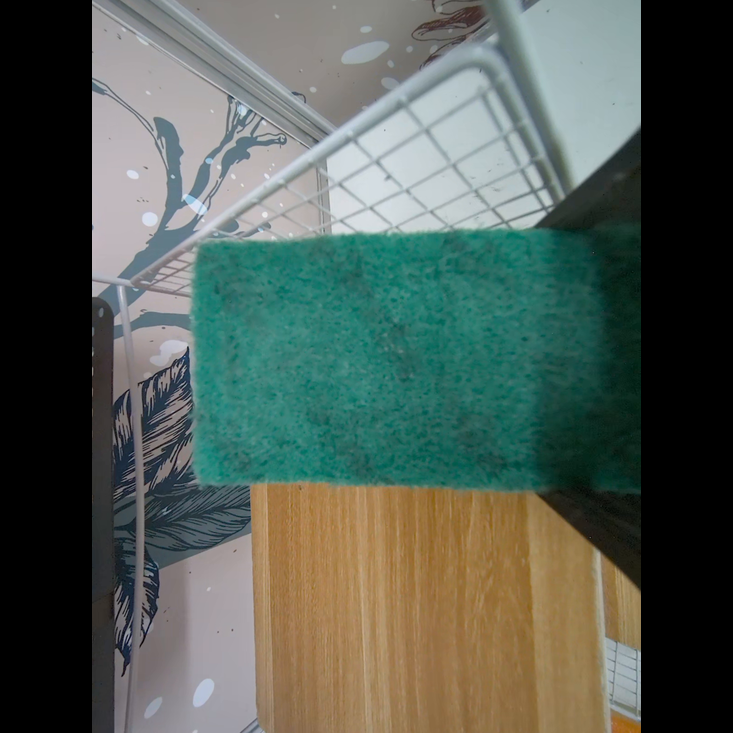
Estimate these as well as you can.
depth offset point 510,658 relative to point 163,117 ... -27 cm
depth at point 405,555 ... 14 cm
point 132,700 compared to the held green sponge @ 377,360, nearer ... the held green sponge @ 377,360
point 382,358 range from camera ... 8 cm
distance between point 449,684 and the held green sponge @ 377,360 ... 15 cm
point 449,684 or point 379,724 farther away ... point 379,724
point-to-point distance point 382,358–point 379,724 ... 19 cm
